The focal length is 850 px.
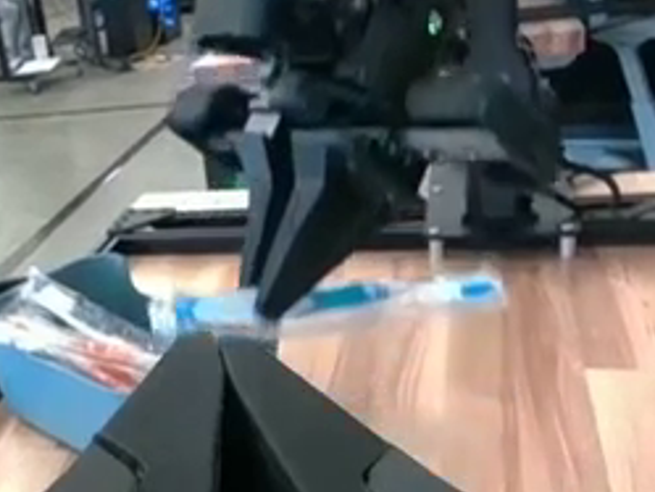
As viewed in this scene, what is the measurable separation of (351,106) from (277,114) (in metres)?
0.04

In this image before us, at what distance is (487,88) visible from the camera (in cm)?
30.3

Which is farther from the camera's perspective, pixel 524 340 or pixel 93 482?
pixel 524 340

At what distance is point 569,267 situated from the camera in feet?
2.50

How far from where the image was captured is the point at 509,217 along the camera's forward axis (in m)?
0.81

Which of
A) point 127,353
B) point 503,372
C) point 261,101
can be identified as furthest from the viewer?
point 503,372

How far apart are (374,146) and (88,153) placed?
13.936 feet

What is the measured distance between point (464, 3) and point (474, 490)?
0.27m

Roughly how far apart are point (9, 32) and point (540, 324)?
18.787 feet

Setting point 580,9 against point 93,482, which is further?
point 580,9

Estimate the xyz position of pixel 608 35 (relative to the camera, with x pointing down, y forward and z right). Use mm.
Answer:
(-430, 1888, 554)

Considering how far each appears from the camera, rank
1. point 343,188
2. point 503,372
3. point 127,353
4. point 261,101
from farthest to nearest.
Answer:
point 503,372 > point 127,353 > point 261,101 > point 343,188

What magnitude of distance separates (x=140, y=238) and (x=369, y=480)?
31.68 inches

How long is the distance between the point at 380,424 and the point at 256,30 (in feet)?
1.05

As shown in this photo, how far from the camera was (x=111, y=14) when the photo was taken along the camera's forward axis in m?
5.58

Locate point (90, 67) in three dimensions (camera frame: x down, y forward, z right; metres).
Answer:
(-1.313, 6.016, -1.724)

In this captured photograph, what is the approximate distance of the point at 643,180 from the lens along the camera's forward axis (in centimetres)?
86.8

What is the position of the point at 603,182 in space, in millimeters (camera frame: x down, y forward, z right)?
(-59, 862, 248)

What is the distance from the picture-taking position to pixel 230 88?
1.270ft

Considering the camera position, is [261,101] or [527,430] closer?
[261,101]

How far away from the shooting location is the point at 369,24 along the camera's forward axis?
1.131 feet

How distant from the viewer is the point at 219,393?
0.09 meters

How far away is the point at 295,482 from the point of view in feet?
0.23
